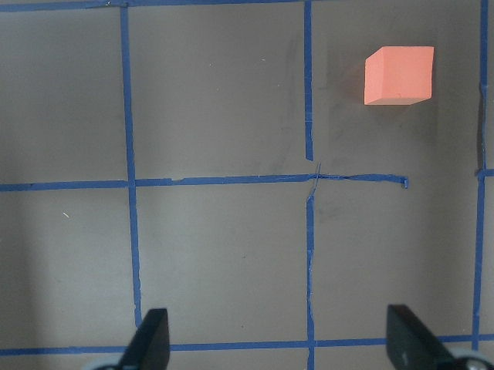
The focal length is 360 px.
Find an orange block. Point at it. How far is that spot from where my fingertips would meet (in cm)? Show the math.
Where the fingertips would meet: at (275, 314), depth ≈ 16.0 cm
Orange block: at (397, 74), depth ≈ 41.9 cm
Ahead = object depth - fingertip depth = 41.9 - 16.0 = 25.9 cm
Right of the fingertips ≈ 16.3 cm
Down from the fingertips ≈ -18.9 cm
Distance = √(ahead² + right² + down²) = √(25.9² + 16.3² + (-18.9)²) = 36.0 cm
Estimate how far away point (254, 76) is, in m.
0.475
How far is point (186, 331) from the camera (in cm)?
50.6
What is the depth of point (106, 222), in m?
0.492
